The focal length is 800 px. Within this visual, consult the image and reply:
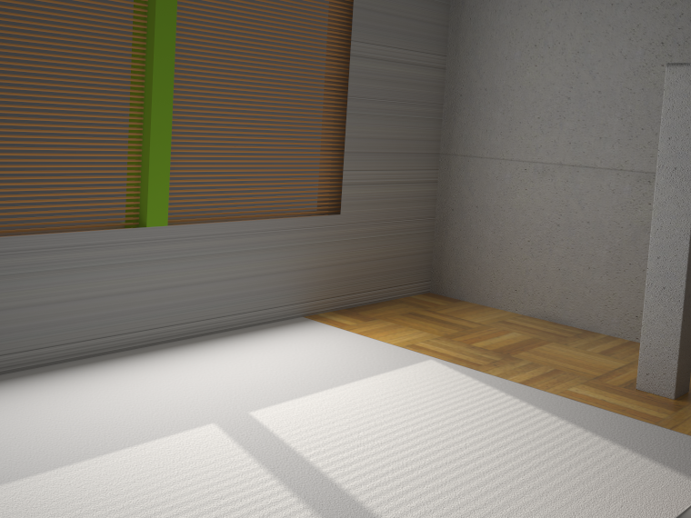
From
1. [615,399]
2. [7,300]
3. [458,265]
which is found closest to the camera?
[7,300]

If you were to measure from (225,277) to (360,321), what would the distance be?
102 cm

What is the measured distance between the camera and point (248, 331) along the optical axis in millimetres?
4907

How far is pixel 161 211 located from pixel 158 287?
42 centimetres

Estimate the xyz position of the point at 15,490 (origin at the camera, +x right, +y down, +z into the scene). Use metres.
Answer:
(-1.11, 0.77, 2.77)

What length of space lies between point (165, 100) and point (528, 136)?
2635 mm

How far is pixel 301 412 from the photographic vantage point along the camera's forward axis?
366 cm

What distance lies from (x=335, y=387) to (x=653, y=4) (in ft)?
10.2

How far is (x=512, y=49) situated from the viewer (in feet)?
18.5

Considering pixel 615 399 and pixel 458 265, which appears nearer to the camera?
pixel 615 399

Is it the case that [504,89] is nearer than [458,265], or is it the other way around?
[504,89]

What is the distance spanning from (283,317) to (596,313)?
2.08m

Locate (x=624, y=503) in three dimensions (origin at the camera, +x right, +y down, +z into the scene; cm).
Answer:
(100, 87, 299)

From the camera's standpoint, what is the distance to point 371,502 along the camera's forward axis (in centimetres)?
287

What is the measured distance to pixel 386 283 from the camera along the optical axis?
593cm

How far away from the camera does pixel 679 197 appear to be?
4.03 meters

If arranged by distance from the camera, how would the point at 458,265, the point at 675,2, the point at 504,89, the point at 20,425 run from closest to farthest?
the point at 20,425
the point at 675,2
the point at 504,89
the point at 458,265

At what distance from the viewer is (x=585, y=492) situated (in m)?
3.06

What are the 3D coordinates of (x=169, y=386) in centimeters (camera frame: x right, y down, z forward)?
(-83, 60, 386)

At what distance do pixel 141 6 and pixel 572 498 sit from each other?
10.4ft

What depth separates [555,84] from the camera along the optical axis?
214 inches

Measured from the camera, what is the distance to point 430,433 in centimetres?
350

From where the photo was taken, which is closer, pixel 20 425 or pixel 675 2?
pixel 20 425
